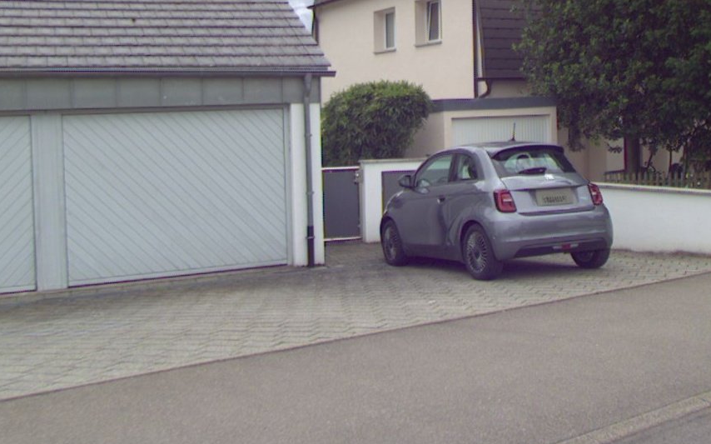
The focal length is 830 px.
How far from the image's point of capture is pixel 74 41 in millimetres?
10618

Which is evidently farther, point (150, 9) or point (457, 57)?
point (457, 57)

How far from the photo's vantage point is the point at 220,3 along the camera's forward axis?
1268cm

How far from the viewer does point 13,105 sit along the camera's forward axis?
995 cm

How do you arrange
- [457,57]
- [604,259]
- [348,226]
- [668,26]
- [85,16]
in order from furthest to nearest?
[457,57] → [668,26] → [348,226] → [85,16] → [604,259]

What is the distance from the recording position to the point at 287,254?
1141 centimetres

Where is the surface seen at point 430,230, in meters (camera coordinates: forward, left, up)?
(12.19, -1.10, -0.11)

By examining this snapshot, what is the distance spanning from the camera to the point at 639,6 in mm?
14436

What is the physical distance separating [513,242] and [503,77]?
11149mm

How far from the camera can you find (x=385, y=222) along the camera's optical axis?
38.2 feet

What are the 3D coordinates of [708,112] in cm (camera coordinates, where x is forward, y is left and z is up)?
(1420, -623, 185)

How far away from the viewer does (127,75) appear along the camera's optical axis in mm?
10377

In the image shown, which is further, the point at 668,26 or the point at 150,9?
the point at 668,26

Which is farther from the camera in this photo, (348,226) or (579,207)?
(348,226)

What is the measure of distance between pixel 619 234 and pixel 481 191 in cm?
312

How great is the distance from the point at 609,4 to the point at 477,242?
7678 mm

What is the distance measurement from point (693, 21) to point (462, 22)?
664 cm

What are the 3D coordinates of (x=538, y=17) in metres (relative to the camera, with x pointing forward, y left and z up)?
(17.00, -3.86, 4.15)

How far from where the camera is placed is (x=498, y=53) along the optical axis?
62.4 feet

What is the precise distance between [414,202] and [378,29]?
14300 mm

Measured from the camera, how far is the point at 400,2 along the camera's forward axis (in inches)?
885

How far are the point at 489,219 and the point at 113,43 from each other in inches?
214

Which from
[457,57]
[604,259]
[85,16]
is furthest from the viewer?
[457,57]
